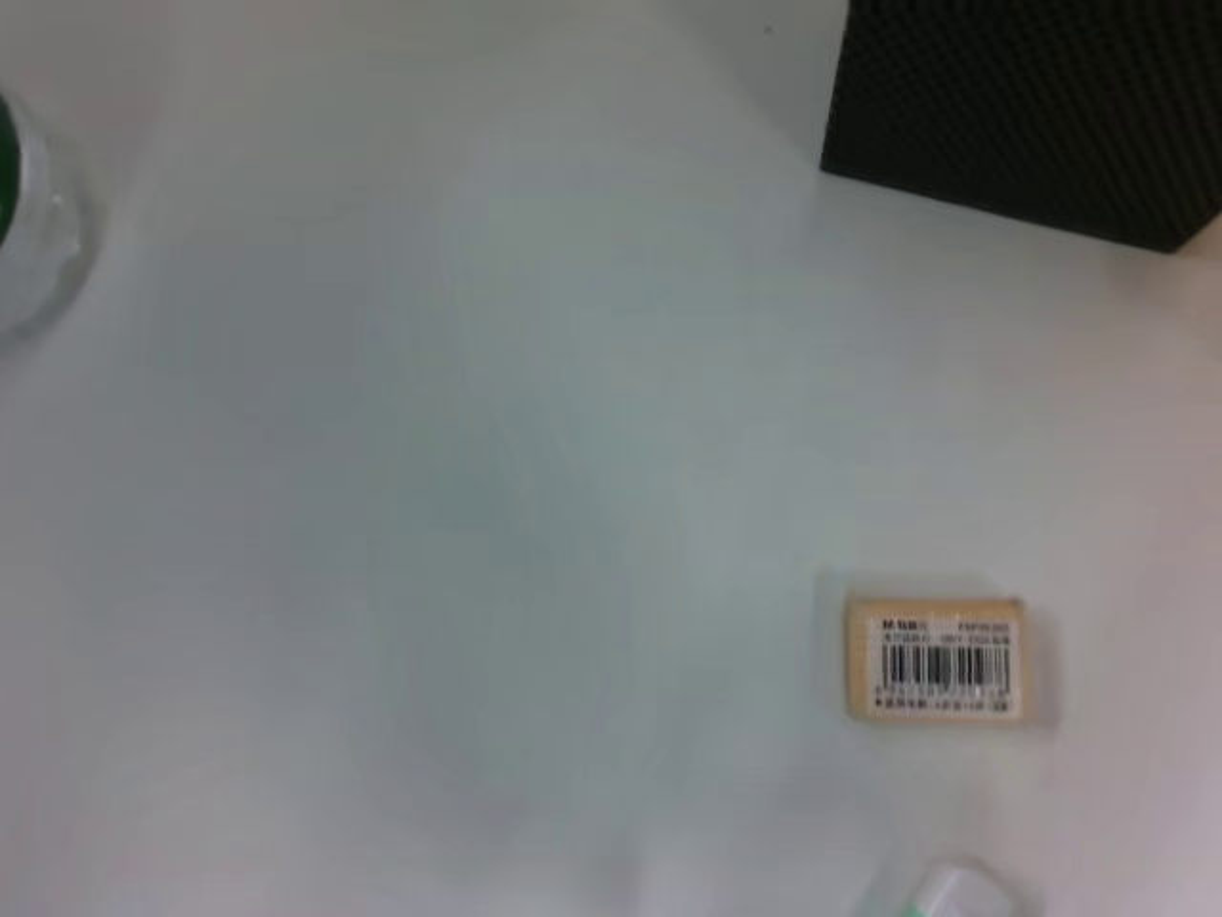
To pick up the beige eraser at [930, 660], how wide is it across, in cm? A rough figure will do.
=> Best guess: 2 cm.
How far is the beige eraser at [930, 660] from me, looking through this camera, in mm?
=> The camera is 208 mm from the beige eraser at [930, 660].
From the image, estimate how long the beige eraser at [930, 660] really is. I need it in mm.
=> around 31 mm
